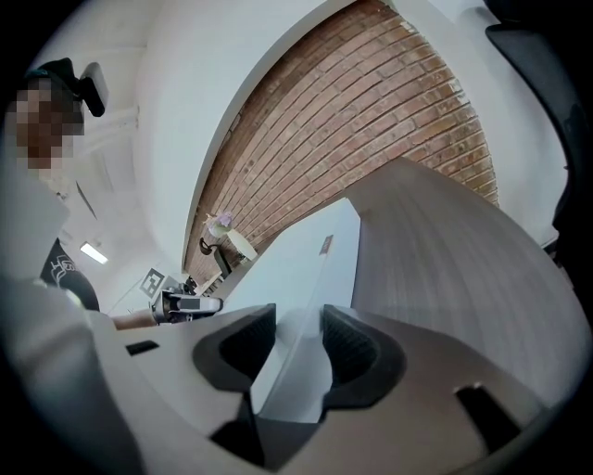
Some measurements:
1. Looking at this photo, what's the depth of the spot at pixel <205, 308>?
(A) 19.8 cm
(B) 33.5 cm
A
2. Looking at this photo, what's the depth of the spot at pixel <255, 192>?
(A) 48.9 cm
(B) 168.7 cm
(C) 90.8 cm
C
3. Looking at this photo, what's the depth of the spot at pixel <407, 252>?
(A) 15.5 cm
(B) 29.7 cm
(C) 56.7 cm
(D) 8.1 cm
A
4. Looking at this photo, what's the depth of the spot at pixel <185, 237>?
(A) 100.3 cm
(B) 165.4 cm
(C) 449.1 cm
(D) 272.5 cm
B
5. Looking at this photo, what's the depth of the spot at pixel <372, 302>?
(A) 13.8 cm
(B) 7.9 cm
A
